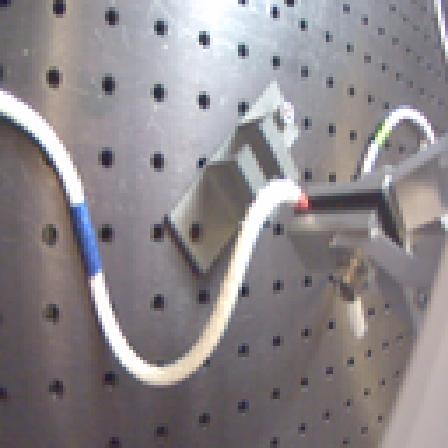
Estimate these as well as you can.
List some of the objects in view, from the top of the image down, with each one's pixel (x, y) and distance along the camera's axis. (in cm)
metal pegboard: [138, 92], 15.6 cm
white cable: [404, 113], 27.7 cm
gray metal bracket: [257, 152], 17.4 cm

